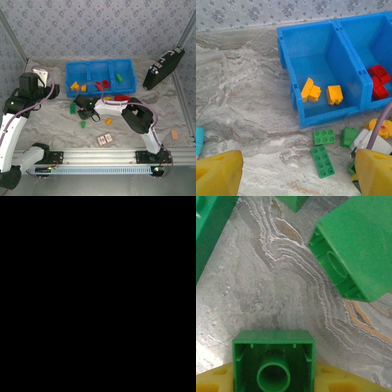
* **the small green brick at [274, 360] depth estimate:** 7.8 cm
* **3D dist point [289, 347] to the tipped green brick at [375, 233]:** 5.9 cm
* **the desk at [261, 278] vs point [349, 253] depth delta:** 3.0 cm
* **Euclidean point [237, 373]–the small green brick at [274, 360]:** 1.6 cm
